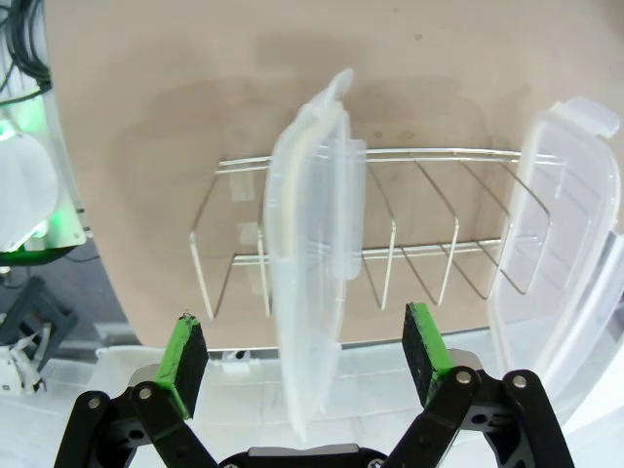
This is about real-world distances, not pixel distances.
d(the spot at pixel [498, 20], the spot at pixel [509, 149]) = 111 millimeters
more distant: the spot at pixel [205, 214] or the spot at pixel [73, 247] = the spot at pixel [73, 247]
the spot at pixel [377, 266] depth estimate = 321 millimeters
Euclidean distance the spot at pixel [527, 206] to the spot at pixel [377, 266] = 144 millimeters
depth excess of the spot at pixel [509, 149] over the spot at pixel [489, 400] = 180 millimeters
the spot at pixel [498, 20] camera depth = 209 millimeters
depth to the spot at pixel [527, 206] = 238 millimeters
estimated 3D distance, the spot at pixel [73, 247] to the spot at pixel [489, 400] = 565 millimeters
